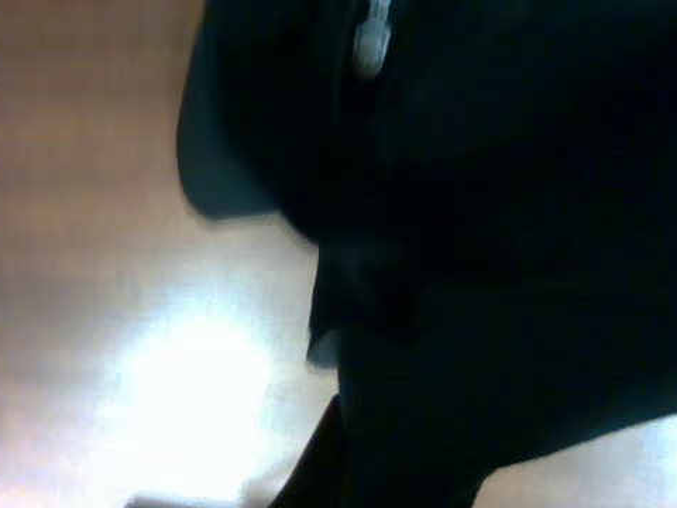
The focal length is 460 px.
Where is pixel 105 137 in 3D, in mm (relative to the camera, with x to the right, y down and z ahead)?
(-141, -70, 284)

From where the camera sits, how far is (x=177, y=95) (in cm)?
26.2

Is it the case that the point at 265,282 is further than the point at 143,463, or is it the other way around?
the point at 143,463

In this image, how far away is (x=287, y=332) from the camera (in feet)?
0.956

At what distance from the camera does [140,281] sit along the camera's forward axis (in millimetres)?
311

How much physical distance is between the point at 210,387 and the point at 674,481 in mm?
294

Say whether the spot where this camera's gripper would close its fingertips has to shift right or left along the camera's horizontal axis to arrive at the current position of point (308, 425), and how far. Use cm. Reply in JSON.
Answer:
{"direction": "left", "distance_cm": 2.5}

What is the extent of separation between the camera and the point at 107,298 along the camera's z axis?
324 millimetres

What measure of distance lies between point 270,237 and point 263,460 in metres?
0.169

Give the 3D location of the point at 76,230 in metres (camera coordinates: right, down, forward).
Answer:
(-0.173, -0.016, 0.313)

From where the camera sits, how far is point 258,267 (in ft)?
0.926

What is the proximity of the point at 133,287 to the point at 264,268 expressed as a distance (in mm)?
99

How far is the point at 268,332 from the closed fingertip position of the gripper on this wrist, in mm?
207

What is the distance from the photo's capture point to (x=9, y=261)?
0.340m

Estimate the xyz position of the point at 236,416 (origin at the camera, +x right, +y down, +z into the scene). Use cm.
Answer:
(-7.1, 11.4, 32.6)

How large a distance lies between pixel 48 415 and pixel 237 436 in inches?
6.70

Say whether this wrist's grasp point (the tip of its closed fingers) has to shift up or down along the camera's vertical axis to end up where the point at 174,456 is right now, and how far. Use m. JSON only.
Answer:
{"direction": "down", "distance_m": 0.121}

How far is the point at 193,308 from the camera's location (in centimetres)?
30.6

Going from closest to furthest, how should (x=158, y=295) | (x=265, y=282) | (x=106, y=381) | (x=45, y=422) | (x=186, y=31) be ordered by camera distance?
1. (x=186, y=31)
2. (x=265, y=282)
3. (x=158, y=295)
4. (x=106, y=381)
5. (x=45, y=422)

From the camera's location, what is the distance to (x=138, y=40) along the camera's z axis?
259 millimetres

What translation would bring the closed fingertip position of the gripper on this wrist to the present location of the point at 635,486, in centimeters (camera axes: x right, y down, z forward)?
(17.0, 10.3, 16.2)

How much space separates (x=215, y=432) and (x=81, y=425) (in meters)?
0.122

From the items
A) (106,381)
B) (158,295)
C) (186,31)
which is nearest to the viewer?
(186,31)

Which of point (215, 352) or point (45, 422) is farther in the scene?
point (45, 422)

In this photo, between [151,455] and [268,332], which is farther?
[151,455]

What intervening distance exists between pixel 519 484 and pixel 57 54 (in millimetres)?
382

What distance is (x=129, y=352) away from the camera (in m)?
0.334
